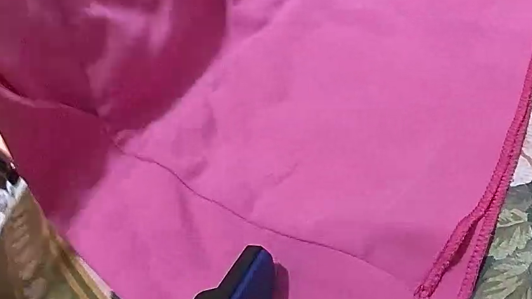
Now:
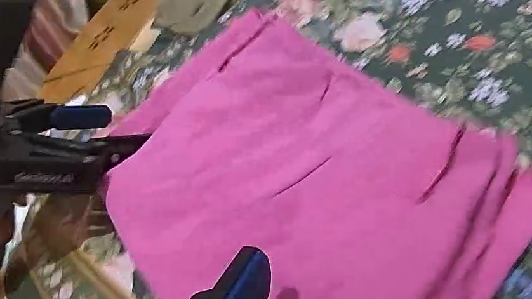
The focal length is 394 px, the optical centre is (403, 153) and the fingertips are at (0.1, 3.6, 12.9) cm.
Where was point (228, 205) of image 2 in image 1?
[257, 182]
